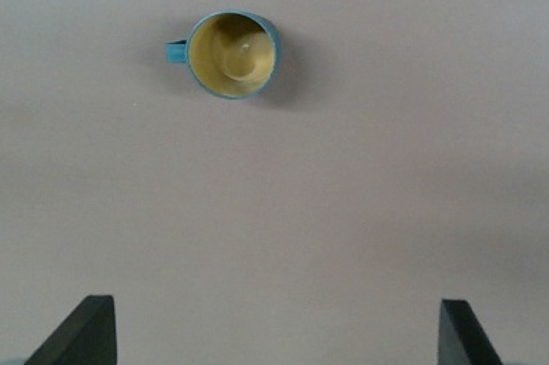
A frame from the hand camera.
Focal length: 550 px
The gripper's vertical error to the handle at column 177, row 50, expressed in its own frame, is 2.9 inches up.
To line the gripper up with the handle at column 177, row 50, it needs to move 5.0 inches to the left.
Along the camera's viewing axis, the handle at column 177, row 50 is 21.6 inches out.
